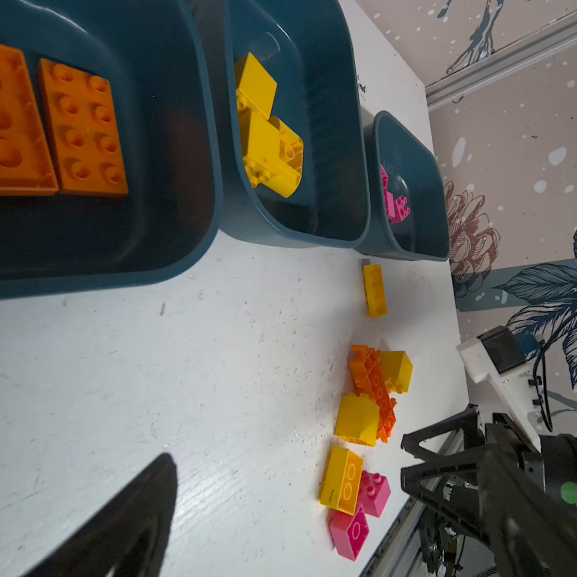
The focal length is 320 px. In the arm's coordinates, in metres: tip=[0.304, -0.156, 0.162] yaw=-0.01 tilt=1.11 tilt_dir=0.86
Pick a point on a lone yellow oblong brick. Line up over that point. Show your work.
Lone yellow oblong brick: pixel (373, 290)
Where the gripper would land: (109, 429)
Offset right in the picture ≈ 0.278 m
Offset up in the picture ≈ 0.131 m
Picture right, in the arm's axes = (cos(yaw), sin(yaw)) = (cos(-0.01), sin(-0.01)) = (1.000, -0.010)
Picture up, in the arm's axes = (-sin(yaw), cos(yaw)) = (0.010, 1.000)
Move = offset right · picture right + offset up · picture up = 0.278 · (1.000, -0.010) + 0.131 · (0.010, 1.000) = (0.279, 0.128) m
Target = tip + move = (0.304, -0.156) + (0.279, 0.128) = (0.583, -0.028) m
Length of the move = √(0.279² + 0.128²) = 0.307 m
Lined up before moving (within 0.02 m)? 0.307 ≥ 0.02, so no
